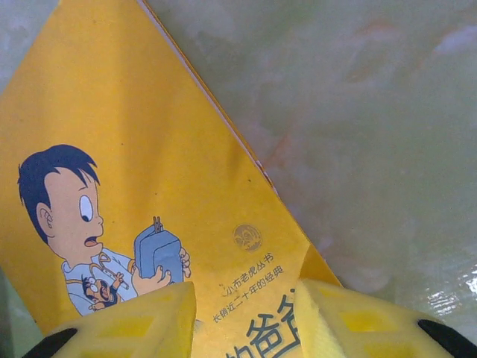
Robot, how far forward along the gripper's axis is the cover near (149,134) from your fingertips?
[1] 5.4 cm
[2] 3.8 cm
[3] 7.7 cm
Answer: [2] 3.8 cm
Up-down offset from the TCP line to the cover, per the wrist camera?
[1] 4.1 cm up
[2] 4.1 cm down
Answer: [1] 4.1 cm up
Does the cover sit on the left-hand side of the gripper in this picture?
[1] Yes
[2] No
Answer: [1] Yes
